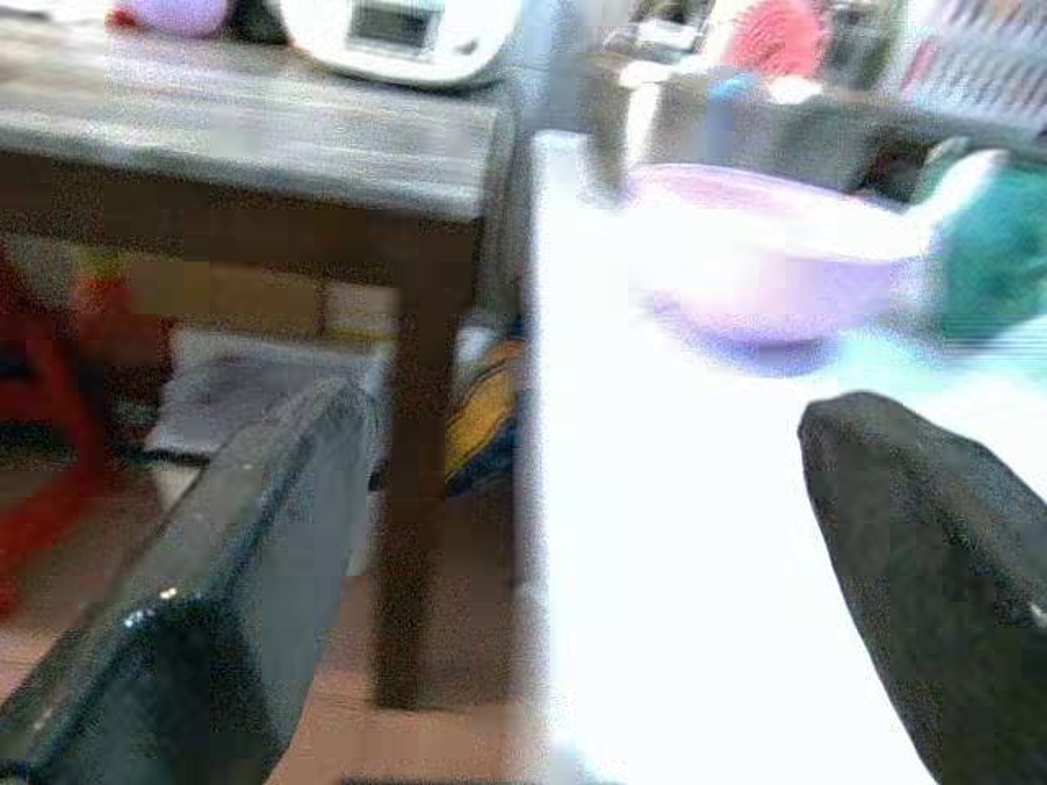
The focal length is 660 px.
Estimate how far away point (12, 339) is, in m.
0.847
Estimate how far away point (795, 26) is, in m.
0.693
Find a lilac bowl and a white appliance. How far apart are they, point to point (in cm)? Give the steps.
Lilac bowl: pixel (746, 282), depth ≈ 30.2 cm
White appliance: pixel (404, 41), depth ≈ 80.7 cm
Gap across the image ≈ 44.5 cm
Depth gap = 80.7 - 30.2 = 50.5 cm
Total distance = sqrt(gap across the image^2 + depth gap^2) = sqrt(44.5^2 + 50.5^2) = 67.3 cm
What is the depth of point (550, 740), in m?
0.156
